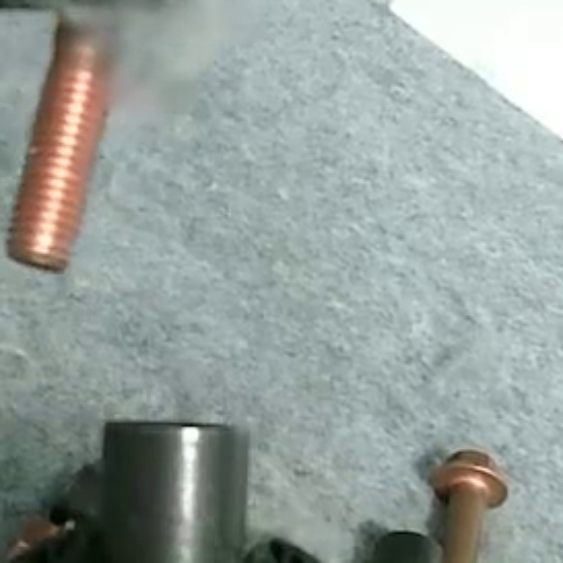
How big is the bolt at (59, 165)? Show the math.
Real span ≈ 3.1 cm
Edge pixels: (35, 267), (91, 32)
Apparent span = √((91 - 35)² + (267 - 32)²) = 242 px
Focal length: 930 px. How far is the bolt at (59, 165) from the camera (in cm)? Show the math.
Distance = focal length × real span / apparent span = 930 × 3.1 / 242 = 11.9 cm
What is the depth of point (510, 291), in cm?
33.8
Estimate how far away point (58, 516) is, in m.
0.209
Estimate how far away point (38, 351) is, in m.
0.240
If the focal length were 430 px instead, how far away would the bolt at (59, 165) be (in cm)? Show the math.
Distance = focal length × real span / apparent span = 430 × 3.1 / 242 = 5.5 cm
